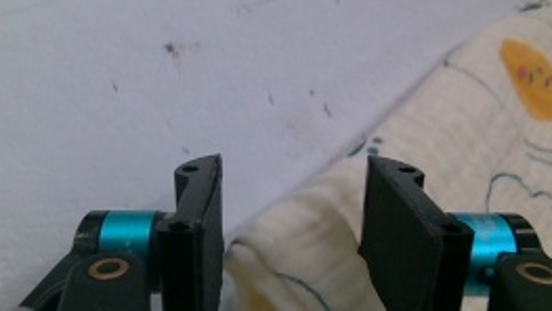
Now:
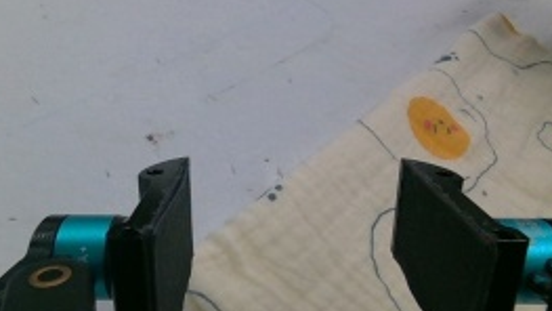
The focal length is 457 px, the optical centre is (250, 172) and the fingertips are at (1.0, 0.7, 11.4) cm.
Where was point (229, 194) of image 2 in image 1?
[266, 129]
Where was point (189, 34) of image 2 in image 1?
out of view
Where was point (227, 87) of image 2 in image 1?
out of view
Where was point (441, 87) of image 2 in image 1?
[537, 29]
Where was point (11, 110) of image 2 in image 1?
out of view
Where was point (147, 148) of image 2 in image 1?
[166, 60]
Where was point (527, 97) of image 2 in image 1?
out of view
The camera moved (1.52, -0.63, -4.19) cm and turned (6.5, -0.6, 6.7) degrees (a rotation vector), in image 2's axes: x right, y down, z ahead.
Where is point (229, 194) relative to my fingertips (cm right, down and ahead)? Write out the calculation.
In image 1: (266, 129)
Lens distortion: small
With the camera's turn undone = (266, 129) rotated by (-6.5, 0.6, -6.7) degrees = (269, 179)
Disparity in x = 269 - 229 = 40 px
Pixels from centre = 269 - 250 = 19 px
Depth = (focal length * move right - pixels from centre * move ahead) / disparity = (457 * 1.52 - 19 * (-4.19)) / 40 = (694.64 - (-79.61)) / 40 = 774.25 / 40 = 19.4 cm
Right of the camera = (x - centre x) * depth / focal length = (229 - 250) * 19.4 / 457 = -0.9 cm
Down from the camera = (y - centre y) * depth / focal length = (194 - 172) * 19.4 / 457 = 0.9 cm
From the fingertips = (right, down, depth) - fingertips = (-0.9, 0.9, 19.4) - (1.0, 0.7, 11.4) = (-1.9, 0.2, 8.0) cm
If I closed now, would that point be between the fingertips? no
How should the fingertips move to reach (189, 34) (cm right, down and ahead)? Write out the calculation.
In image 1: out of view, so can't triangulate
Depth ≈ 26.5 cm
Right of the camera = (x - centre x) * depth / focal length = (189 - 250) * 26.5 / 457 = -3.5 cm
Down from the camera = (y - centre y) * depth / focal length = (34 - 172) * 26.5 / 457 = -8.0 cm
From the fingertips = (right, down, depth) - fingertips = (-3.5, -8.0, 26.5) - (1.0, 0.7, 11.4) = (-4.5, -8.7, 15.1) cm
If I closed now, would that point be between the fingertips? no
